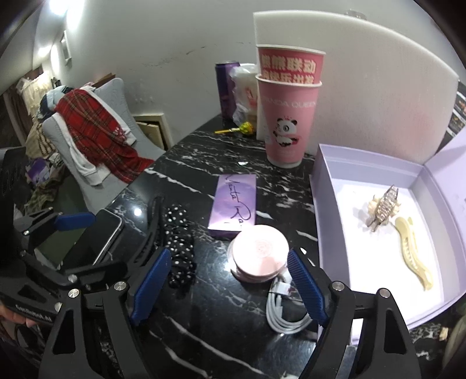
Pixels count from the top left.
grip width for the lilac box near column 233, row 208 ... 1.9 inches
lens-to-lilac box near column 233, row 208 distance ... 8.0 inches
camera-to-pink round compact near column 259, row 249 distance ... 5.9 inches
